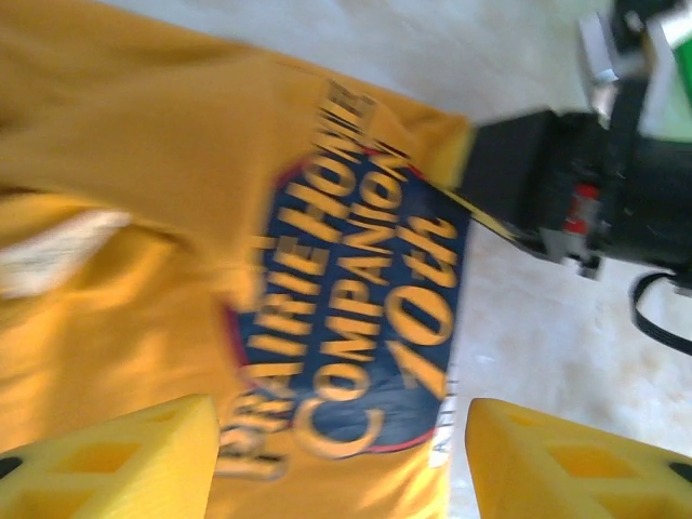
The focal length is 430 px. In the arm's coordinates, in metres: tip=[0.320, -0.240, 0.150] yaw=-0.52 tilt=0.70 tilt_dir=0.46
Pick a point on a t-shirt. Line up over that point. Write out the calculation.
T-shirt: at (231, 199)
Going straight down, the gripper lands at: (239, 361)
Error right in the image ≈ -0.007 m
Error up in the image ≈ 0.073 m
Image right, in the arm's axes = (cos(yaw), sin(yaw)) = (cos(-0.52), sin(-0.52)) = (0.868, -0.497)
Image up, in the arm's axes = (-sin(yaw), cos(yaw)) = (0.497, 0.868)
Move = error right * image right + error up * image up = -0.007 * (0.868, -0.497) + 0.073 * (0.497, 0.868) = (0.030, 0.067) m
New position = tip + move = (0.320, -0.240) + (0.030, 0.067) = (0.350, -0.173) m
Distance to move = sqrt(0.030^2 + 0.067^2) = 0.073 m
Lined up before the move (within 0.02 m)? 0.073 >= 0.02, so no
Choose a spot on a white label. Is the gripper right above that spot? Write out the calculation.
White label: at (90, 229)
Going straight down, the gripper lands at: (239, 361)
Error right in the image ≈ -0.063 m
Error up in the image ≈ 0.055 m
Image right, in the arm's axes = (cos(yaw), sin(yaw)) = (cos(-0.52), sin(-0.52)) = (0.868, -0.497)
Image up, in the arm's axes = (-sin(yaw), cos(yaw)) = (0.497, 0.868)
Move = error right * image right + error up * image up = -0.063 * (0.868, -0.497) + 0.055 * (0.497, 0.868) = (-0.027, 0.079) m
New position = tip + move = (0.320, -0.240) + (-0.027, 0.079) = (0.293, -0.161) m
Distance to move = sqrt((-0.027)^2 + 0.079^2) = 0.083 m
Lined up (within 0.02 m)? 0.083 >= 0.02, so no
